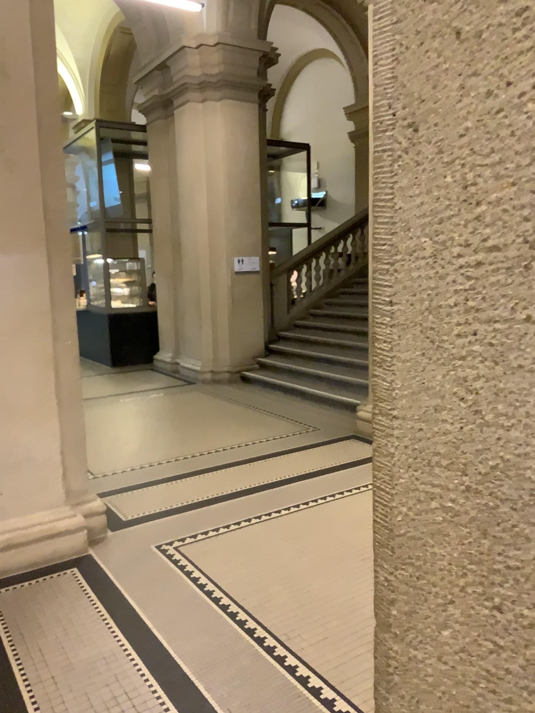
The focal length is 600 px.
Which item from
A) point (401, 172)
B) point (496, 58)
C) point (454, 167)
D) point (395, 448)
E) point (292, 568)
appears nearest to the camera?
point (496, 58)

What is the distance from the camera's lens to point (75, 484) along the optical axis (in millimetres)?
3631

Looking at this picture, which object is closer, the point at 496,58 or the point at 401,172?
the point at 496,58

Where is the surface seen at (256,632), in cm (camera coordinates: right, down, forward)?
(-4, 127, 266)

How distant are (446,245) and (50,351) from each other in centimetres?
335

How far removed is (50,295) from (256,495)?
6.56 feet

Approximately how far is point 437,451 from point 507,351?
0.08 meters

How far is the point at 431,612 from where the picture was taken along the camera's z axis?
1.27 ft

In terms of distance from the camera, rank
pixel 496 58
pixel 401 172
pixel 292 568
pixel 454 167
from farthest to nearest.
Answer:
pixel 292 568 > pixel 401 172 > pixel 454 167 > pixel 496 58

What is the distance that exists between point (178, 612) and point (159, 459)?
222 cm

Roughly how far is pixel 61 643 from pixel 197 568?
0.83 meters

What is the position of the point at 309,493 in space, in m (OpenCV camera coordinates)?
(0.31, 1.04, 4.30)

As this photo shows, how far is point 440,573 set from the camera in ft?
1.24

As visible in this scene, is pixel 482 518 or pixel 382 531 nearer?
pixel 482 518

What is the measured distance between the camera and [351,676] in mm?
2346

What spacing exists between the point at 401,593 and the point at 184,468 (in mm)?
4541

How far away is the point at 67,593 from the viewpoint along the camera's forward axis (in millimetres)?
3043

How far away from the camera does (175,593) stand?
3.01 m

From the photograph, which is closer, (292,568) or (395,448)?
(395,448)

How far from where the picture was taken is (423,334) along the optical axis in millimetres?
369

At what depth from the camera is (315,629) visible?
267 centimetres

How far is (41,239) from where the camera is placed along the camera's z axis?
128 inches

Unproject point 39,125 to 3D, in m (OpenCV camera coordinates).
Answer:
(-1.22, -1.20, 3.21)
